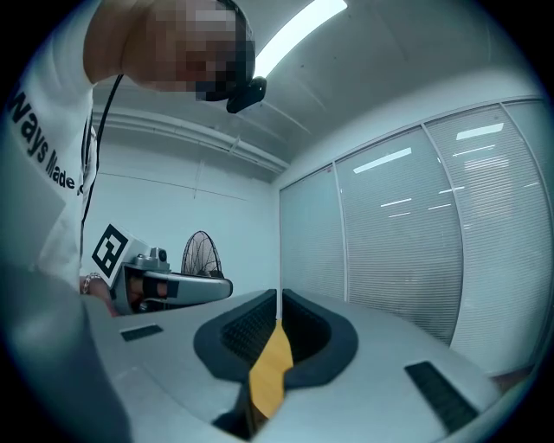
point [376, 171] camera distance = 1.142 m.
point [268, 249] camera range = 2.225 m.
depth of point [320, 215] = 1.640 m.
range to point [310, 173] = 1.842 m.
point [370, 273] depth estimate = 1.081 m.
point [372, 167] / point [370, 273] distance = 1.109 m.
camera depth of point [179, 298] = 0.111 m.
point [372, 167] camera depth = 1.171 m.
